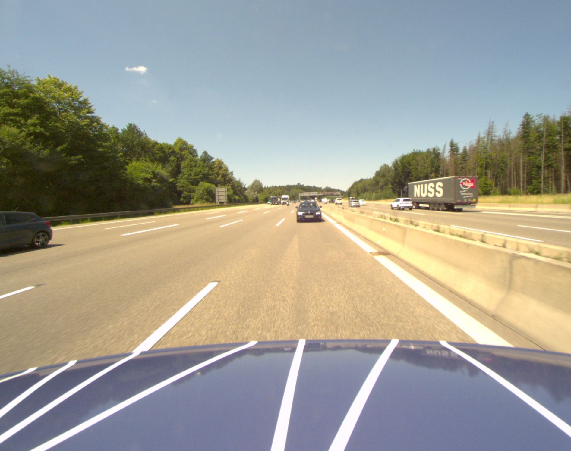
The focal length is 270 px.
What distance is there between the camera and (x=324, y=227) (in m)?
15.6

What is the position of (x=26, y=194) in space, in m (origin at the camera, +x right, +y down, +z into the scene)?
(-22.91, -2.88, 25.94)

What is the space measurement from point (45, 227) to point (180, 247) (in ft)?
17.5

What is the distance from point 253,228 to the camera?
16624mm

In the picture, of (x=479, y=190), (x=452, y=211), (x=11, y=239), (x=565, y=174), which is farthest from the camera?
(x=565, y=174)

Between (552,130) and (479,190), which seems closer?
(479,190)

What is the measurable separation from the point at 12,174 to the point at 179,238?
2187cm

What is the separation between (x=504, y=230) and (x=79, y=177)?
38.9 m

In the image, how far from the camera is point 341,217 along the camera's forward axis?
61.3 ft

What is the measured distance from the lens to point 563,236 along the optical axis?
36.0 ft

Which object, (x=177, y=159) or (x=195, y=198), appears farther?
(x=177, y=159)

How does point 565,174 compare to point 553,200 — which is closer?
point 553,200

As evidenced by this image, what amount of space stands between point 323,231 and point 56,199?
28.5m

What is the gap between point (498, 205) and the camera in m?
33.6

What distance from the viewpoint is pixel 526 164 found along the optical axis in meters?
71.1

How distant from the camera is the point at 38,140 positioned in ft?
87.0

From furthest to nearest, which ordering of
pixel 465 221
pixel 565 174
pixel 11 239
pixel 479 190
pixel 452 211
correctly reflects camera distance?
pixel 565 174 → pixel 452 211 → pixel 479 190 → pixel 465 221 → pixel 11 239

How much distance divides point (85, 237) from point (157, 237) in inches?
162

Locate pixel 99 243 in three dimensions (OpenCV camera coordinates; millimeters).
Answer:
(-8198, 714, 12867)

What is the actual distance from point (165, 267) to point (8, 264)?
17.1 ft

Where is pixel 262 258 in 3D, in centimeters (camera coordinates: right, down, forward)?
(-63, 92, 818)

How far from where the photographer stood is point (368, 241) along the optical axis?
975cm

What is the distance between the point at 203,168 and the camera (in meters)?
79.9
